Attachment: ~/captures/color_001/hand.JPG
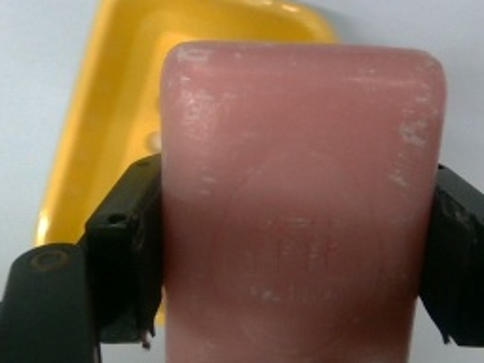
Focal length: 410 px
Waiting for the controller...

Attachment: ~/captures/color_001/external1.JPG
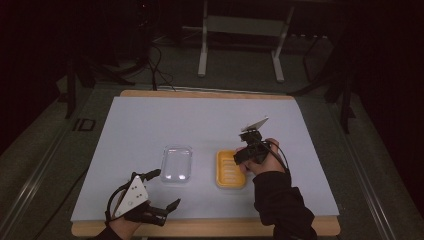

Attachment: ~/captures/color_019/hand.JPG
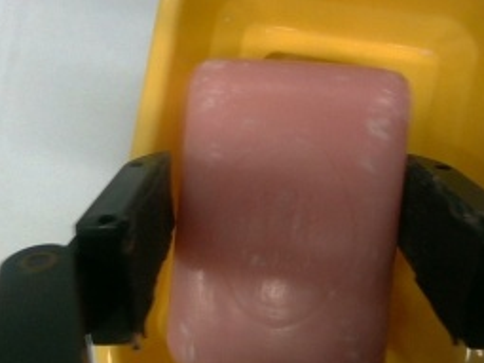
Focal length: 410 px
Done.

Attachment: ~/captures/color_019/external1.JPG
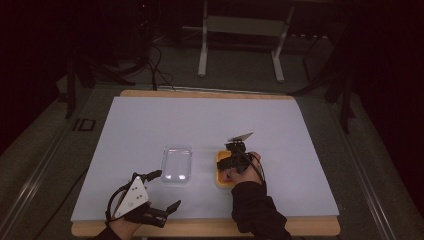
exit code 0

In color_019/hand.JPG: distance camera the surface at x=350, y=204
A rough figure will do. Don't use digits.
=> Eight centimetres.
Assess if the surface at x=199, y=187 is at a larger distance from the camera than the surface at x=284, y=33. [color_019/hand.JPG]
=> No.
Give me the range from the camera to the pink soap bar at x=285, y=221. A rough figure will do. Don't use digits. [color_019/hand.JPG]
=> Eight centimetres.
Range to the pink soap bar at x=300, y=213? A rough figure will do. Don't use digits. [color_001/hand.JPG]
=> Seven centimetres.
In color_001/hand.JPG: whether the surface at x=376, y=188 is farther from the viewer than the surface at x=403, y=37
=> No.
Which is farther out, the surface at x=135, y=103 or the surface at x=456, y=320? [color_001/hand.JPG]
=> The surface at x=135, y=103.
